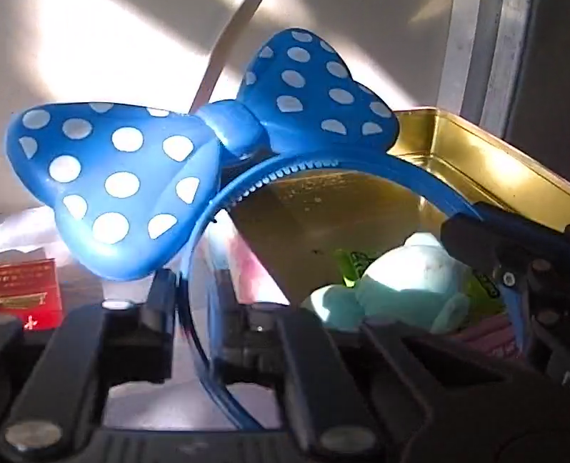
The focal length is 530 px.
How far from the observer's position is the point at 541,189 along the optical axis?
1.532 feet

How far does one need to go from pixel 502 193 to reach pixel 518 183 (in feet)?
0.092

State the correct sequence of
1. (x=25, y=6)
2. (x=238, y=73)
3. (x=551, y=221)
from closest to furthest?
1. (x=25, y=6)
2. (x=551, y=221)
3. (x=238, y=73)

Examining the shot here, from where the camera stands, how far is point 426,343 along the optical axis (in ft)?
0.306

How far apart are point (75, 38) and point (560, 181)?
0.450 metres

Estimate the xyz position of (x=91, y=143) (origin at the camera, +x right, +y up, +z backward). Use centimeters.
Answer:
(-6.2, 2.7, -16.1)

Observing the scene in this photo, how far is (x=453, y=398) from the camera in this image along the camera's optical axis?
0.240ft

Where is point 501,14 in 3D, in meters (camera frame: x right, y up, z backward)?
(0.290, 0.264, -0.608)

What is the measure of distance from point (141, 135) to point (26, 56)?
29.8cm

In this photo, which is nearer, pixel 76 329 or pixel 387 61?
pixel 76 329

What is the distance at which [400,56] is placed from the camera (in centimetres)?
61.7

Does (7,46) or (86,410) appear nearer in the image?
(86,410)

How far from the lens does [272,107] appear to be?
0.654 ft

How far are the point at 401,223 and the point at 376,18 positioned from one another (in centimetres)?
24.0

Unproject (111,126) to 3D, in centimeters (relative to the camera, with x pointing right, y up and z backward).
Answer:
(-5.7, 3.4, -16.7)

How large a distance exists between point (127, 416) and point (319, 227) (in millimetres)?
255

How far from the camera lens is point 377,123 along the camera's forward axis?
0.686ft

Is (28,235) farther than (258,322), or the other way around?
(28,235)

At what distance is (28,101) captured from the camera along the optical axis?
410 mm

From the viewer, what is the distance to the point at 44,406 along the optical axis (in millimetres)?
64

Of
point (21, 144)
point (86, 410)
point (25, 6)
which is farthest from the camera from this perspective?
point (25, 6)

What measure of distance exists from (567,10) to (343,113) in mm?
508

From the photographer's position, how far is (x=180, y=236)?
15.1 centimetres
